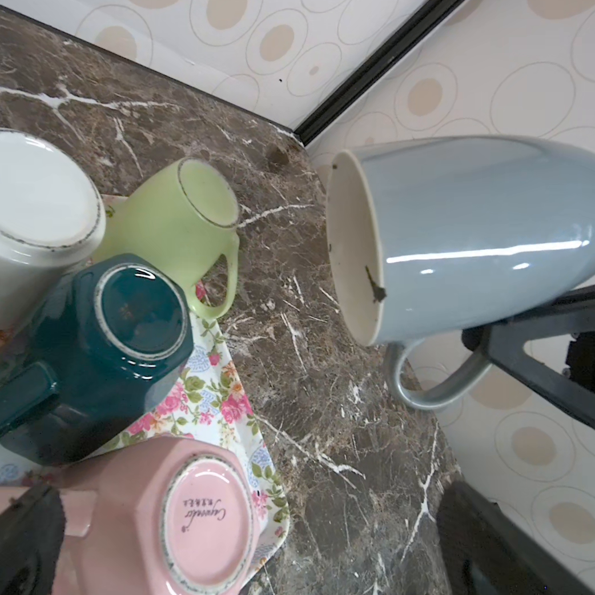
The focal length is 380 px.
Does the light green mug at pixel (175, 222) have to be shifted right or left in the frame to come in line with the gripper?
Answer:
Right
Looking at this image, would you say the teal mug at pixel (91, 365) sits more than 5 cm from the gripper's fingertips in a direct line? Reply YES or NO.
Answer:
YES
If the robot picked up the pink mug at pixel (156, 558) and set it down at the light green mug at pixel (175, 222), would the object move farther from the camera or closer to the camera?
Answer:
Farther
If the teal mug at pixel (91, 365) were slid to the light green mug at pixel (175, 222), which way would it move in the image, down or up?
Answer:
Up
left or right: the pink mug at pixel (156, 558) position relative to gripper in the image?
Answer:
Left
To reach the pink mug at pixel (156, 558), which vertical direction in the picture must the teal mug at pixel (91, 365) travel?
Answer:
Down
